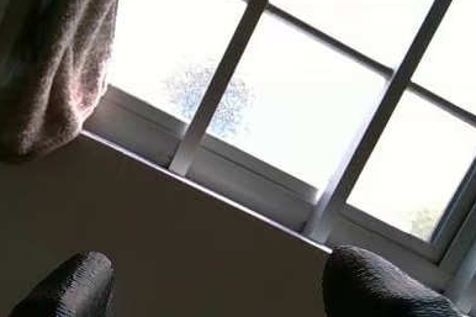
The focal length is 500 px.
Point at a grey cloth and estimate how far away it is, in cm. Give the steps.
Location: (36, 114)
Edges: (29, 34), (105, 72)
Size in the image = √((105 − 29)² + (72 − 34)²) = 85 px
Real size ≈ 7.7 cm
Distance = focal length × real size ÷ size in the image = 500 × 7.7 ÷ 85 = 45.3 cm
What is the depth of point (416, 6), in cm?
52.5
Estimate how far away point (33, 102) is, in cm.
41.0
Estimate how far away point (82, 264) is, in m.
0.10
